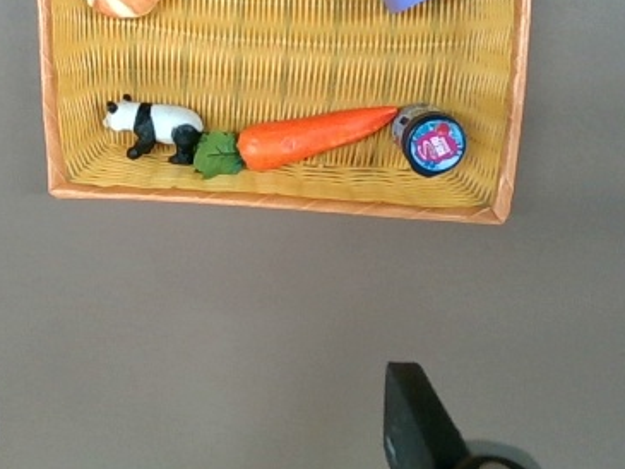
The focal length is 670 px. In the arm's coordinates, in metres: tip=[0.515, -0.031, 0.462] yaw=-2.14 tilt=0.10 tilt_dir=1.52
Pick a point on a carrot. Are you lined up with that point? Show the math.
Carrot: pixel (269, 144)
Where the gripper would land: (264, 153)
Error right in the image ~ 0.005 m
Error up in the image ~ 0.008 m
Image right, in the arm's axes = (cos(yaw), sin(yaw)) = (cos(-2.14), sin(-2.14)) = (-0.539, -0.842)
Image up, in the arm's axes = (-sin(yaw), cos(yaw)) = (0.842, -0.539)
Move = error right * image right + error up * image up = 0.005 * (-0.539, -0.842) + 0.008 * (0.842, -0.539) = (0.004, -0.009) m
Target = tip + move = (0.515, -0.031) + (0.004, -0.009) = (0.519, -0.040) m
Distance to move = sqrt(0.004**2 + (-0.009)**2) = 0.010 m
Lined up (within 0.02 m)? 0.010 < 0.02, so yes
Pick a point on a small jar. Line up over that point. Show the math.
Small jar: pixel (428, 136)
Where the gripper would land: (264, 153)
Error right in the image ~ 0.131 m
Error up in the image ~ 0.021 m
Image right, in the arm's axes = (cos(yaw), sin(yaw)) = (cos(-2.14), sin(-2.14)) = (-0.539, -0.842)
Image up, in the arm's axes = (-sin(yaw), cos(yaw)) = (0.842, -0.539)
Move = error right * image right + error up * image up = 0.131 * (-0.539, -0.842) + 0.021 * (0.842, -0.539) = (-0.053, -0.122) m
Target = tip + move = (0.515, -0.031) + (-0.053, -0.122) = (0.462, -0.153) m
Distance to move = sqrt((-0.053)**2 + (-0.122)**2) = 0.133 m
Lined up to begin with (within 0.02 m)? 0.133 >= 0.02, so no
